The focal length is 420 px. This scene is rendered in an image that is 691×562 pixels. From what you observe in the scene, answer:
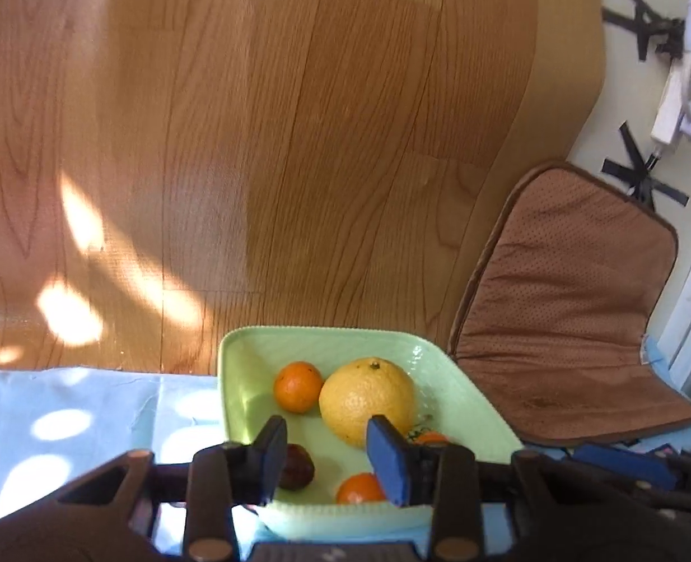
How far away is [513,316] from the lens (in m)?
0.426

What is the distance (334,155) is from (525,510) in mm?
286

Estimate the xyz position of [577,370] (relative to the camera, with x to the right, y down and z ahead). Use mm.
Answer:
(286, 102, 448)

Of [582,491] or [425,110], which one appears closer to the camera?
[582,491]

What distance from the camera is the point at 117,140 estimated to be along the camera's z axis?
0.871ft

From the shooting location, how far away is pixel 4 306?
0.285m

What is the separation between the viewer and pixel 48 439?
0.208m

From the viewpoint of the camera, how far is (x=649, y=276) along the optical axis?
0.478 meters

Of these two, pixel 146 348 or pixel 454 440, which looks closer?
pixel 454 440

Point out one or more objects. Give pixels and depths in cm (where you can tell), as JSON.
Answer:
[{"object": "dark cherry", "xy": [295, 466]}, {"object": "pale green bowl", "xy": [463, 392], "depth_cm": 29.2}, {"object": "orange tomato", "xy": [361, 488], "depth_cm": 21.1}, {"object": "brown cushion", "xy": [569, 302], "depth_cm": 44.6}, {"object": "wood-grain sheet", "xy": [211, 140], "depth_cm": 28.3}, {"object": "large yellow citrus", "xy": [368, 400], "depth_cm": 25.4}]

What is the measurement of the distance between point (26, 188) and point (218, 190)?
0.545 feet

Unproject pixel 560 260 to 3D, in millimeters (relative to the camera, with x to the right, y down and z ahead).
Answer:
(231, -27, 409)

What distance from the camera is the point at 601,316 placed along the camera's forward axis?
48.0 centimetres

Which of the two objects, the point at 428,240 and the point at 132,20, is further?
the point at 428,240

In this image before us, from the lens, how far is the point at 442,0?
26.5cm

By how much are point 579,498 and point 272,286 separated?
319 millimetres

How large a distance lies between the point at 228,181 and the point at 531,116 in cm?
26.5

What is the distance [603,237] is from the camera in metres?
0.414
